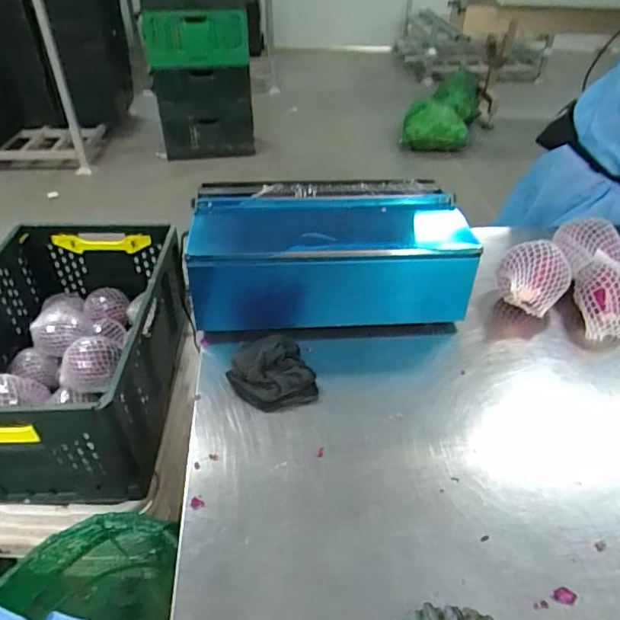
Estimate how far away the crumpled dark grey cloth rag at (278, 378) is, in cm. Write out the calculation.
Edges: (225, 373), (315, 373)
Physical size ~ 14.6 cm
Apparent size = 315 - 225 = 90 px
Focal length ~ 500 px
Distance = focal length * physical size / apparent size = 500 * 14.6 / 90 = 81.1 cm
